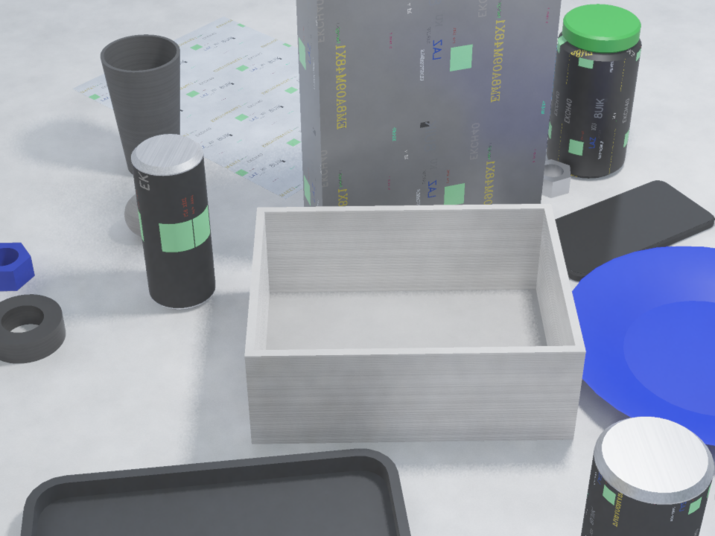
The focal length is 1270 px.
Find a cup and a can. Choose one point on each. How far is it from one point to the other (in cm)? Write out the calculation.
Cup: at (143, 91), depth ≈ 108.1 cm
Can: at (174, 220), depth ≈ 94.2 cm
Offset across the image ≈ 12.5 cm
Depth offset = 108.1 - 94.2 = 13.9 cm
Straight-line distance = √(offset across the image² + depth offset²) = √(12.5² + 13.9²) = 18.7 cm
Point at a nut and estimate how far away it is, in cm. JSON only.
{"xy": [555, 179], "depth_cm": 111.2}
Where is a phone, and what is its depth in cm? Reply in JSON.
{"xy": [628, 225], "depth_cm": 107.1}
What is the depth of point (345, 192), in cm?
100.1
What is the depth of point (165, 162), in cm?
92.2
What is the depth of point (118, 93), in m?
1.088
